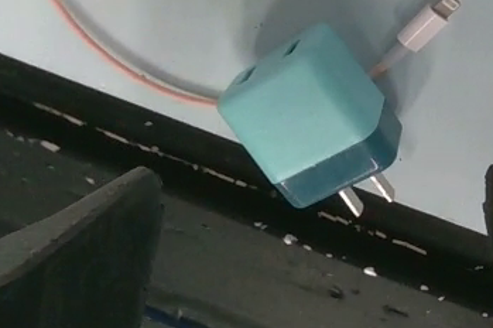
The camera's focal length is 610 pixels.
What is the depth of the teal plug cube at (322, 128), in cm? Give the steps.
Real size: about 4.4 cm
Edge pixels: (264, 172), (377, 87)
Size in the image = sqrt((377 - 264)^2 + (172 - 87)^2) = 141 px
Distance from the camera = focal length * real size / size in the image = 610 * 4.4 / 141 = 19.0 cm
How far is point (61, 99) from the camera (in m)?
0.24
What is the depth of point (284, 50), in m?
0.19
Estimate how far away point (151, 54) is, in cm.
21.9
